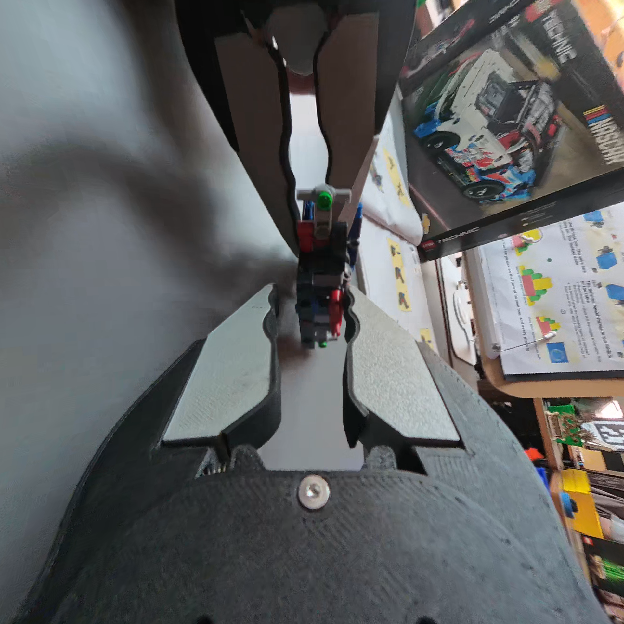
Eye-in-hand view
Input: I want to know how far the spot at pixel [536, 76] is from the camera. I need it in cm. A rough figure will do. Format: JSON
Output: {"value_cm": 39}
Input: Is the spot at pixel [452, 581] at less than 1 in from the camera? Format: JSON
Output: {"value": false}
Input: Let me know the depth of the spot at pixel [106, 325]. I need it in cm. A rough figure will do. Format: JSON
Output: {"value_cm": 11}
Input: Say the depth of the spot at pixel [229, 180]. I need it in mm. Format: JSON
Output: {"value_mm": 180}
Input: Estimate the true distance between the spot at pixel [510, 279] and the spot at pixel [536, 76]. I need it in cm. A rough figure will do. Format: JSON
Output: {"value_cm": 30}
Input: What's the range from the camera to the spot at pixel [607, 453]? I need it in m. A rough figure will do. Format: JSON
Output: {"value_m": 2.51}
